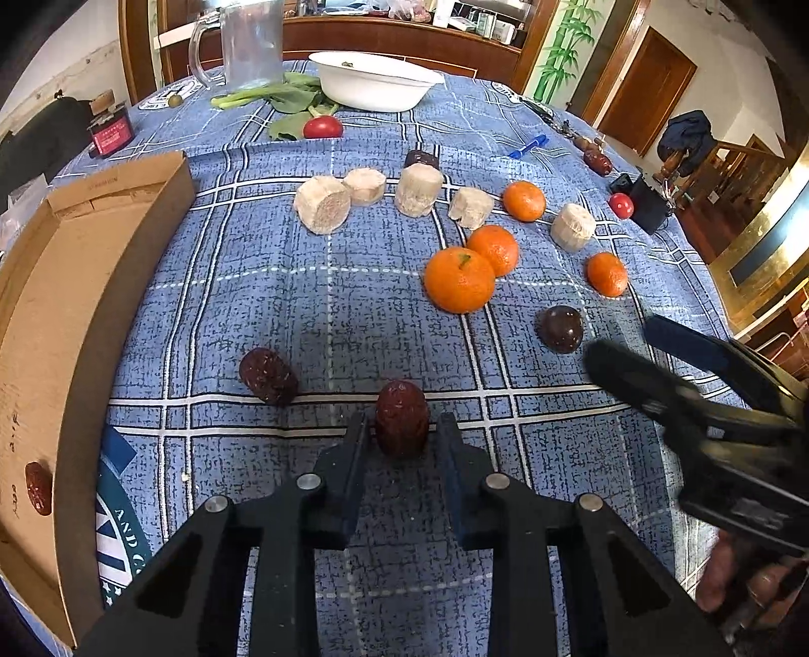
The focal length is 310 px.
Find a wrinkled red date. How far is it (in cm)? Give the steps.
Position in the image: (403, 414)
Edge pixels: (402, 381), (402, 458)
Size in pixels = 458 - 381 = 77 px
True size: about 3.1 cm
Distance = focal length * true size / size in pixels = 310 * 3.1 / 77 = 12.5 cm
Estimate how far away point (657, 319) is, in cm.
13.4
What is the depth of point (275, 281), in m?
0.151
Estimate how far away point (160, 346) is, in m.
0.124
